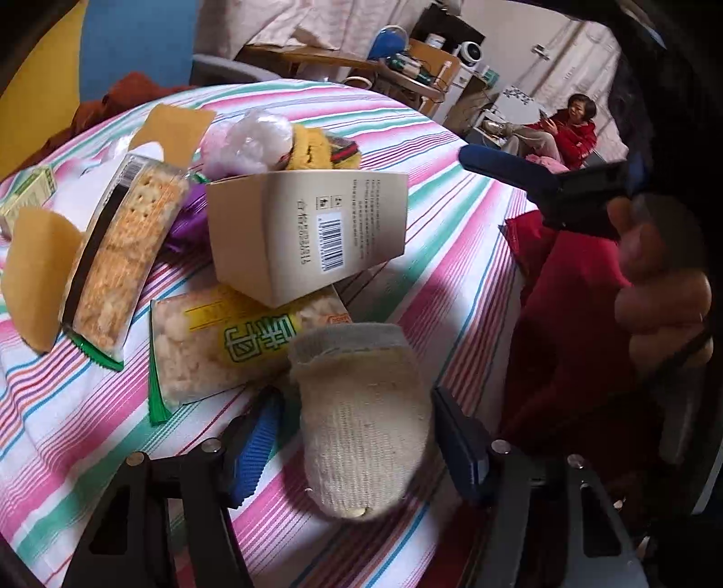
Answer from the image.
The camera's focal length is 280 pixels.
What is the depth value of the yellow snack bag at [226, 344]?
around 113 millimeters

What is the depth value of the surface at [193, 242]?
around 144 millimeters

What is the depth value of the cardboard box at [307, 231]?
around 109 millimeters

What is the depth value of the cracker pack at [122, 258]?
around 101 millimeters

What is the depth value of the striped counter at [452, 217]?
around 259 millimeters

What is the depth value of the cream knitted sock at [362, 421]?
around 92 millimeters

